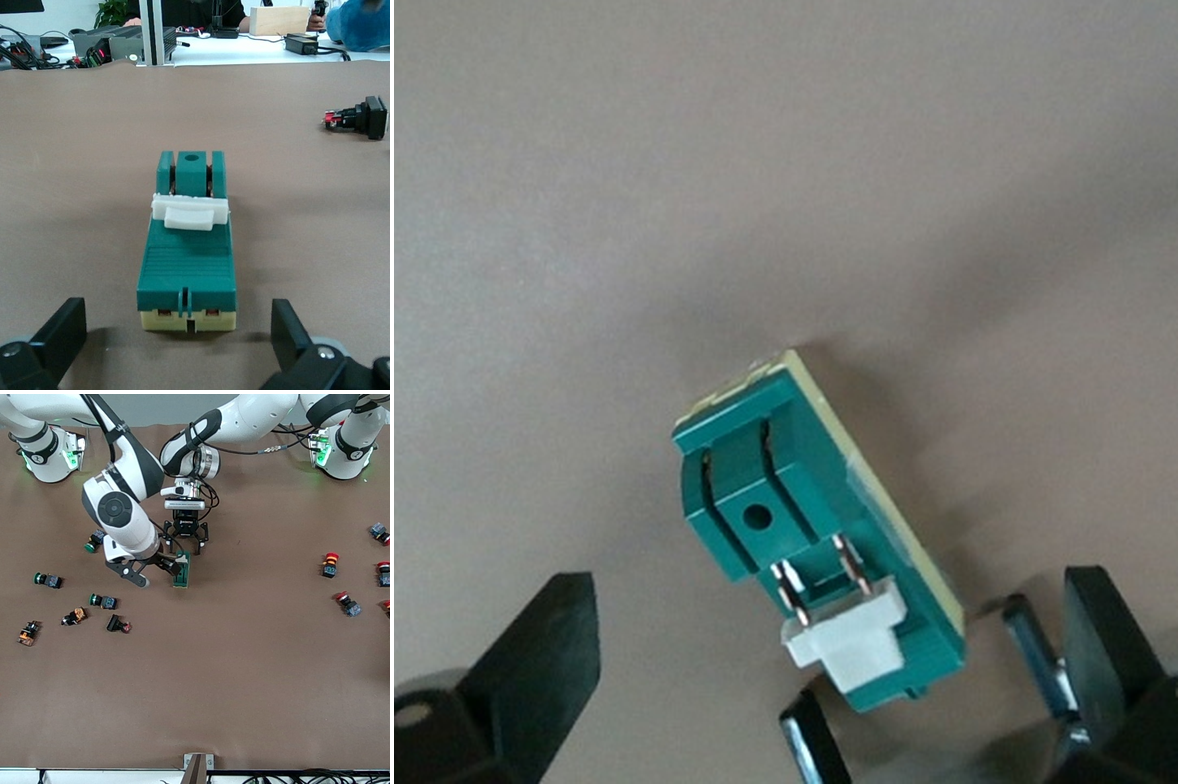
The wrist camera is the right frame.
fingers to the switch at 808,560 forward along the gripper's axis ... 8.2 centimeters
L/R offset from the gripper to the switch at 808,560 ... 1.2 centimeters left
